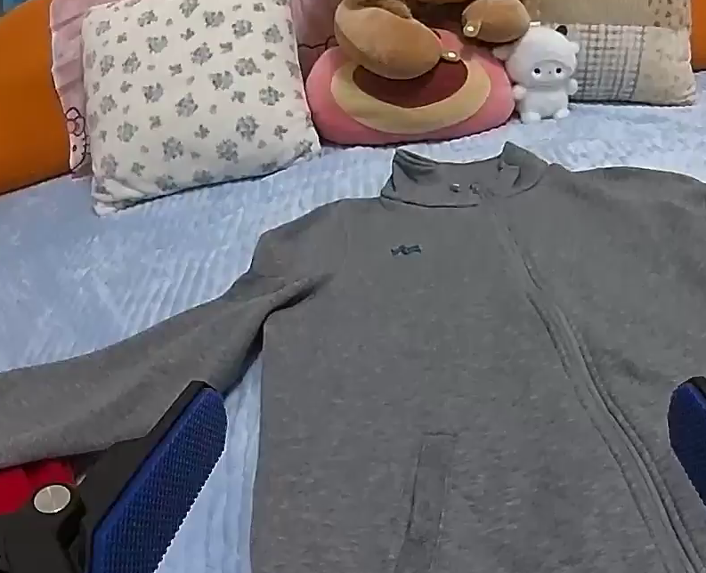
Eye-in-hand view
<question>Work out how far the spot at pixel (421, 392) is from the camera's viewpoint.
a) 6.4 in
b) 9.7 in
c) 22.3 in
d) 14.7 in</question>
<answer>d</answer>
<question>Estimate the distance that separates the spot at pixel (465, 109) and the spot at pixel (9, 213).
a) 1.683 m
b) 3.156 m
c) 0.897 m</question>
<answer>c</answer>
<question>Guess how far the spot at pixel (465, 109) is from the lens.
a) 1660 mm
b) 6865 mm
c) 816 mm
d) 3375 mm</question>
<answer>c</answer>
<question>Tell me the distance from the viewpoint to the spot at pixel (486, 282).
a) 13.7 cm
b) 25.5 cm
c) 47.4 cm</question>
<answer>c</answer>
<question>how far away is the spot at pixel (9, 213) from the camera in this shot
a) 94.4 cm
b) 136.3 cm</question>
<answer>a</answer>
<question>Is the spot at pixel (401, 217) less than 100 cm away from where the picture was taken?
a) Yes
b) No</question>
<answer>a</answer>
